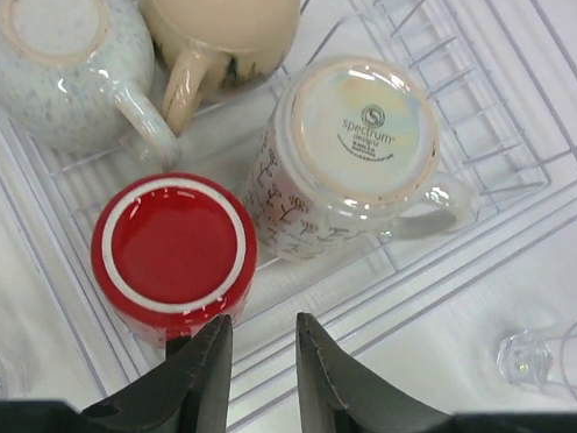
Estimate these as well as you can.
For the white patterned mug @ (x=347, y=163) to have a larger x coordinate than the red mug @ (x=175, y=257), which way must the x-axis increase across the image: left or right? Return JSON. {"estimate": "right"}
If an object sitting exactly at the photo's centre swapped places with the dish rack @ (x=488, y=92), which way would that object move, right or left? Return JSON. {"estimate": "right"}
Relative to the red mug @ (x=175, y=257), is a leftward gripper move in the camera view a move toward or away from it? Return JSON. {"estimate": "toward"}
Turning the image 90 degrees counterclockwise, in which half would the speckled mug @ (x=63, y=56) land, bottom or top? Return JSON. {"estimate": "bottom"}
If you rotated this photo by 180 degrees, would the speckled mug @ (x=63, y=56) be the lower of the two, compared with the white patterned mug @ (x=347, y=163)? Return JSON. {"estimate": "yes"}
